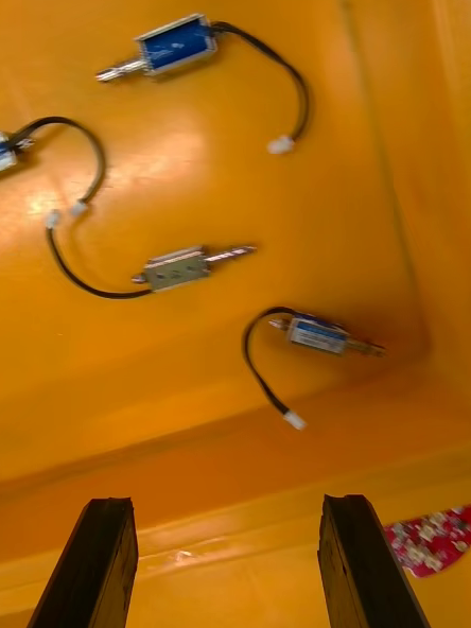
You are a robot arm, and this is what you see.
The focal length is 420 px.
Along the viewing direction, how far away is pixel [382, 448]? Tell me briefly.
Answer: Somewhere near 18.1 cm.
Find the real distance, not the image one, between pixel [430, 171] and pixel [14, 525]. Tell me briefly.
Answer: Around 26.9 cm.
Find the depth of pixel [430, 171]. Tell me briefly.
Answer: 15.9 cm.
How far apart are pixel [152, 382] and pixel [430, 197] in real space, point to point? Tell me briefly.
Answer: ~16.7 cm
